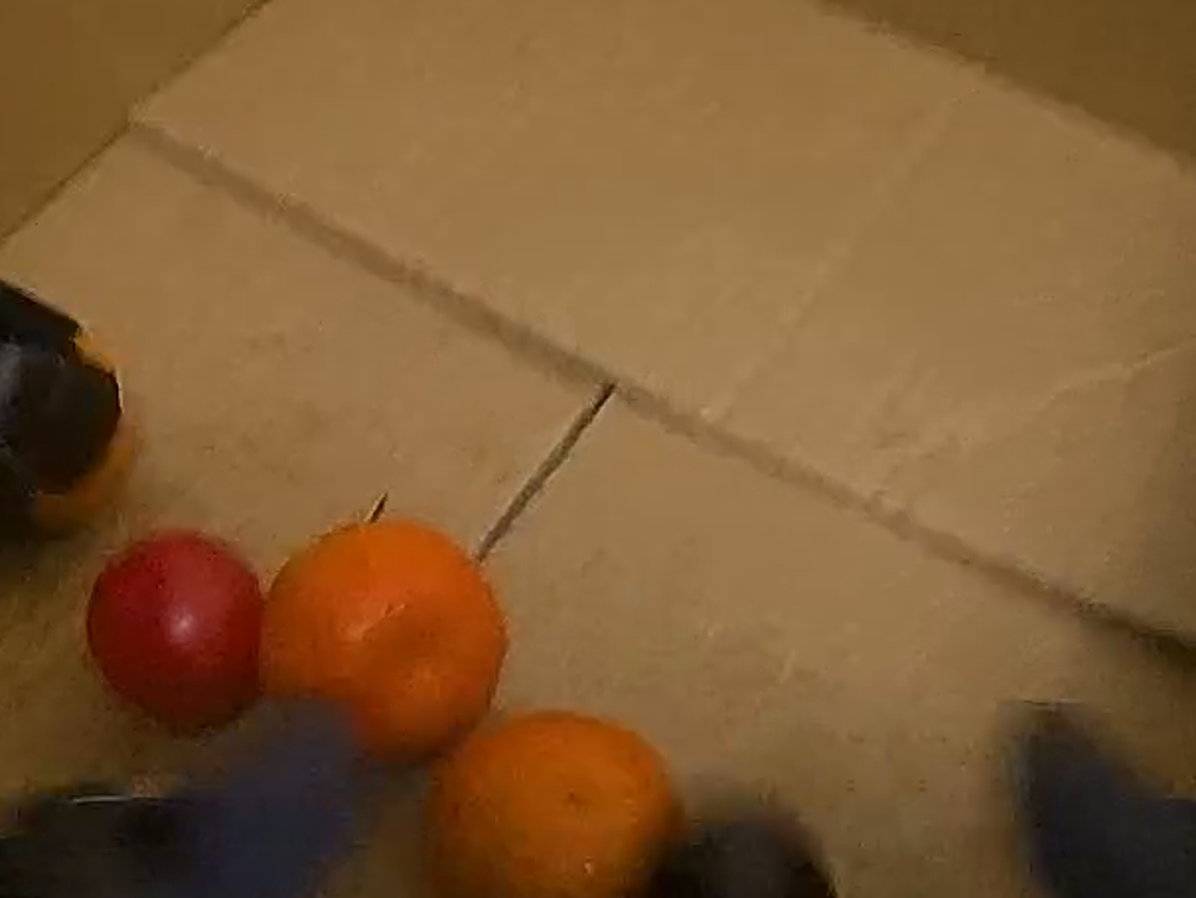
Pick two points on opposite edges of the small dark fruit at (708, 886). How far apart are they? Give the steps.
Real span ≈ 2.7 cm
Edge pixels: (640, 886), (835, 886)
Apparent span = 835 - 640 = 195 px
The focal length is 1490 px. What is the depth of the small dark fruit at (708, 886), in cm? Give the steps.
Depth = focal length · real span / apparent span = 1490 · 2.7 / 195 = 20.6 cm
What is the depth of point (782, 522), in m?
0.27
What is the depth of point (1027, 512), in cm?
27.6
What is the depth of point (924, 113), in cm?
34.6
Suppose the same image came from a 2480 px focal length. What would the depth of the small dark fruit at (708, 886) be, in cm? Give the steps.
Depth = focal length · real span / apparent span = 2480 · 2.7 / 195 = 34.3 cm
